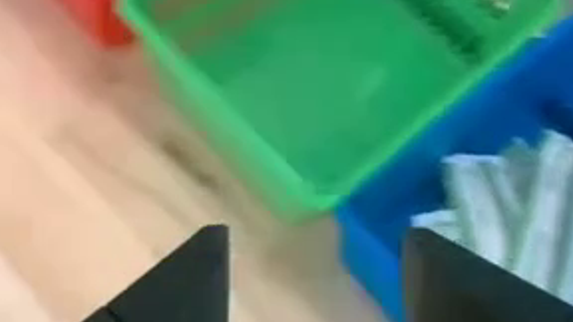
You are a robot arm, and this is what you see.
Camera-to-pixel (420, 217) range (cm)? Digits only.
Answer: 26.8
the camera and pixel (172, 235) less than 21 cm apart?
Answer: No
Depth estimate for pixel (82, 223), please. Report lengths in cm. Digits only.
Answer: 25.6
How far away does pixel (44, 14) sit from the point where this was shot (cm)? Digits only.
Answer: 29.4
What is the true 3D distance from pixel (337, 289) to pixel (82, 223) (cm)? Digits only.
Answer: 10.6
